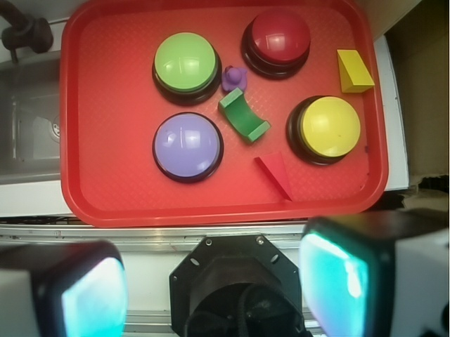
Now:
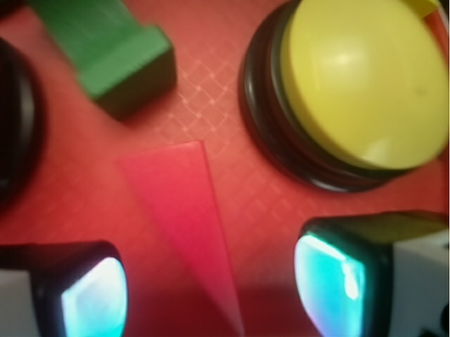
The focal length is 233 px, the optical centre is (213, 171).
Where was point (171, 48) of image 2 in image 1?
[270, 126]
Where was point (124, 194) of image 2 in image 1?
[250, 168]
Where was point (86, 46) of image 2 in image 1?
[241, 123]
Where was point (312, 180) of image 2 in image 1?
[311, 161]
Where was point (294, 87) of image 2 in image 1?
[304, 135]
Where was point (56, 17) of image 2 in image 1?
[231, 113]
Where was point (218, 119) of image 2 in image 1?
[279, 142]
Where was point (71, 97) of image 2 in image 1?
[230, 137]
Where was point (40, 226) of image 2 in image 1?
[223, 179]
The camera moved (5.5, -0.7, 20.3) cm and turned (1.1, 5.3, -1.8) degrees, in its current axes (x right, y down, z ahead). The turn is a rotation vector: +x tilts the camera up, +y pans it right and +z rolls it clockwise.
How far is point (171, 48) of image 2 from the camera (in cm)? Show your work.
Same point in image 1: (270, 126)
Lens distortion: small
Without the rotation = (270, 126) rotated by (-1.1, -5.3, 1.8) degrees = (249, 133)
Parallax in y = 133 - 48 = 85 px
Pixels from centre = 133 - 171 = -38 px
Depth = (focal length × move down - pixels from centre × move ahead) / parallax = (233 × (-0.7) - (-38) × 20.3) / 85 = (-163.1 - (-771.4)) / 85 = 608.3 / 85 = 7.2 cm
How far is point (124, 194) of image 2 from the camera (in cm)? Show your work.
Same point in image 1: (250, 168)
Lens distortion: small
Without the rotation = (250, 168) rotated by (-1.1, -5.3, 1.8) degrees = (228, 173)
Parallax in x = 228 - 124 = 104 px
Pixels from centre = 228 - 213 = 15 px
Depth = (focal length × move right - pixels from centre × move ahead) / parallax = (233 × 5.5 - 15 × 20.3) / 104 = (1281.5 - 304.5) / 104 = 977 / 104 = 9.4 cm
